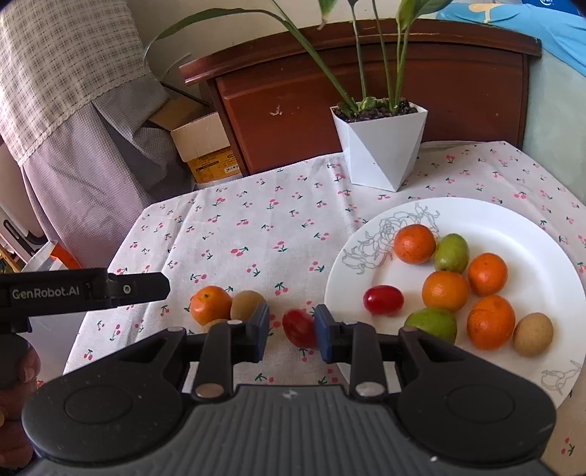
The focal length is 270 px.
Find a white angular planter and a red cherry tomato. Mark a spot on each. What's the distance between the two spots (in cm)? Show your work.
White angular planter: at (381, 149), depth ≈ 23.9 cm
Red cherry tomato: at (385, 300), depth ≈ 15.9 cm
Offset in the image plane ≈ 12.9 cm
Depth offset = 23.9 − 15.9 = 8.0 cm
Distance = √(offset in the image plane² + depth offset²) = √(12.9² + 8.0²) = 15.2 cm
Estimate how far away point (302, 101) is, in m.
0.296
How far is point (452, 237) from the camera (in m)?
0.165
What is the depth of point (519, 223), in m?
0.171
